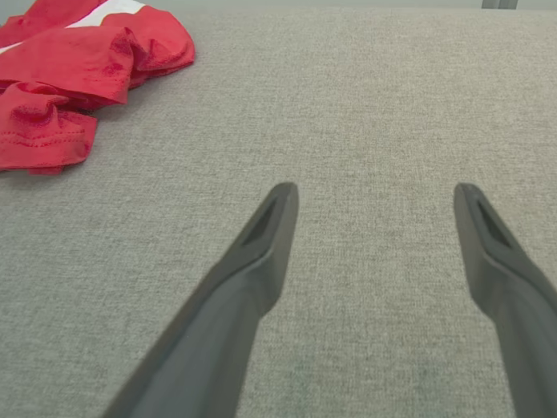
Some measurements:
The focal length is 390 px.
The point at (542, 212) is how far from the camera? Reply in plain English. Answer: The point at (542, 212) lies at roughly 6.9 inches from the camera.
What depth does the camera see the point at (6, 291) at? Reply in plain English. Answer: The point at (6, 291) sits 8.2 inches from the camera.
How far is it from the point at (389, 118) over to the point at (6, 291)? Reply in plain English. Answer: The 3D distance between the point at (389, 118) and the point at (6, 291) comes to 8.6 inches.
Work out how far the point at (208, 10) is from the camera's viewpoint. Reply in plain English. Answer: The point at (208, 10) has a depth from the camera of 16.5 inches.
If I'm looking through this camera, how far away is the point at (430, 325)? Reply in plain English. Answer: From where the picture was taken, the point at (430, 325) is about 6.2 inches away.
